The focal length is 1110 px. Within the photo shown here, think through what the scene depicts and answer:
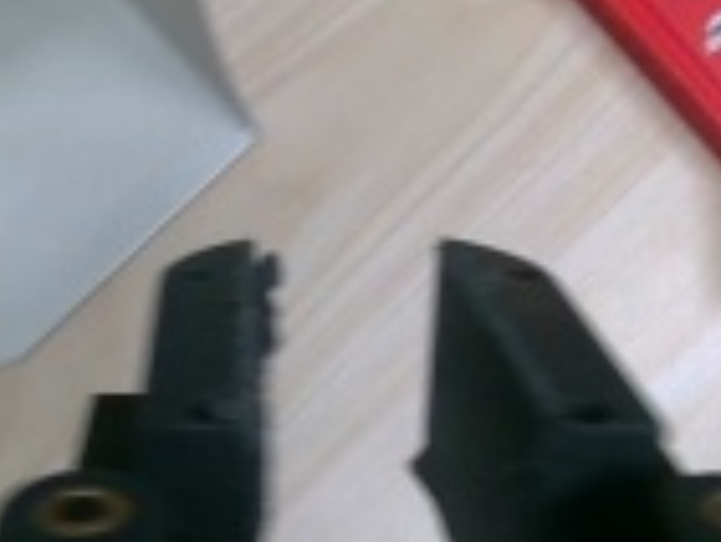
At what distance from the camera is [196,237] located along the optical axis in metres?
0.256

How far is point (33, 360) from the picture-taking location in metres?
0.243

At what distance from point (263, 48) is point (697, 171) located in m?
0.112

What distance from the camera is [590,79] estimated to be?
0.927ft

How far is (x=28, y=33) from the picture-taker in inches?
9.98

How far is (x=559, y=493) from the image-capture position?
79mm

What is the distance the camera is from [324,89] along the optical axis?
26.8 cm

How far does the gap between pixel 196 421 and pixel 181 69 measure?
0.192 metres

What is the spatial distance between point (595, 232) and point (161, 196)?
0.345 feet

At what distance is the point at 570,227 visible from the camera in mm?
275

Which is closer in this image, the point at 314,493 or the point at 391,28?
the point at 314,493

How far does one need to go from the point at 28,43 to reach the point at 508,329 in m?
0.194

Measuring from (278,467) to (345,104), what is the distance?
8.8 cm

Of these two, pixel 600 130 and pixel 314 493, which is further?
pixel 600 130

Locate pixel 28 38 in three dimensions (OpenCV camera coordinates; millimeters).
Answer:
(-78, -55, 253)

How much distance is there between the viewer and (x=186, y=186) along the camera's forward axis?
25.6 cm

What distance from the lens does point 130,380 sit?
247mm

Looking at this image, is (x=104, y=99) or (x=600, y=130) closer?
(x=104, y=99)

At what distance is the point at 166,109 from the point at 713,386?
0.479ft

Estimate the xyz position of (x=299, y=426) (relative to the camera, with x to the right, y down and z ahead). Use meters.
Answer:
(-0.015, 0.036, 0.254)

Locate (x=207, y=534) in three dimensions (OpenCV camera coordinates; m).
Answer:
(-0.011, 0.019, 0.080)
